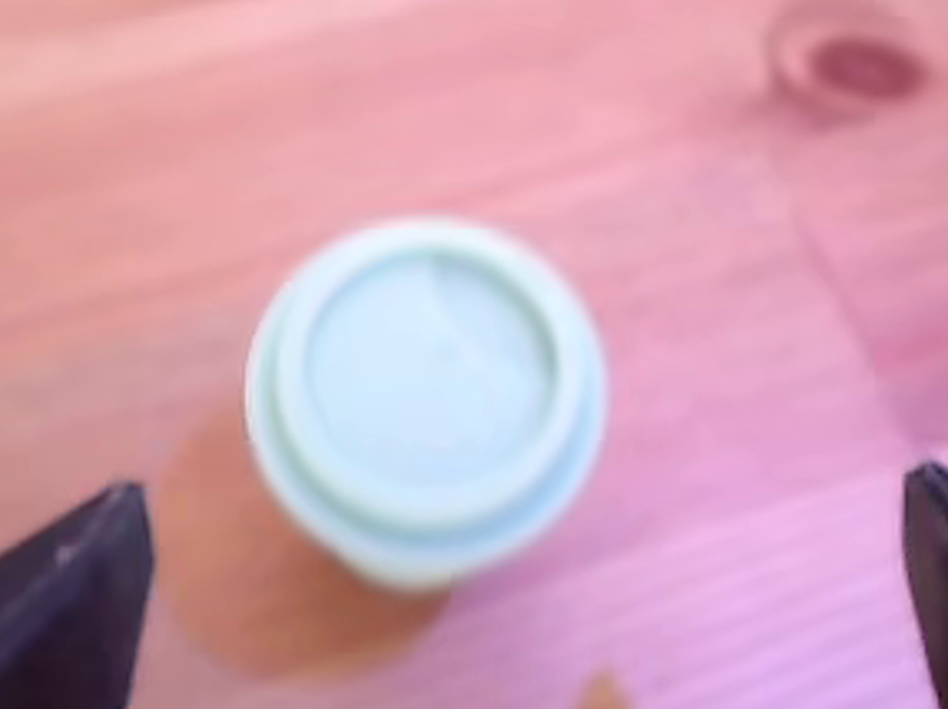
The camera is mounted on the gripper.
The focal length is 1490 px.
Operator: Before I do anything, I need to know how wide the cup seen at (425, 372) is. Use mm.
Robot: Maybe 37mm.
